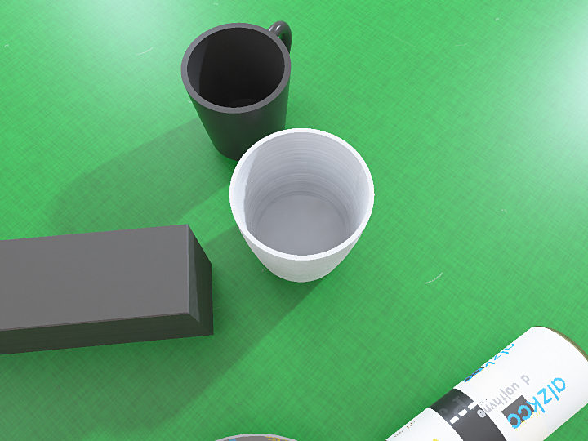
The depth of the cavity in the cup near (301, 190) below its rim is 83 mm.
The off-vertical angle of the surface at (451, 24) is 90 deg.
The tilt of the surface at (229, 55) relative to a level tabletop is 86 deg.
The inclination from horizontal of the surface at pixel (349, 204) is 83 deg.
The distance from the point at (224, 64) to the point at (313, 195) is 123 mm.
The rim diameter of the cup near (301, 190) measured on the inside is 83 mm.
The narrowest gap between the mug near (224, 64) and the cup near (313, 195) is 25 mm.
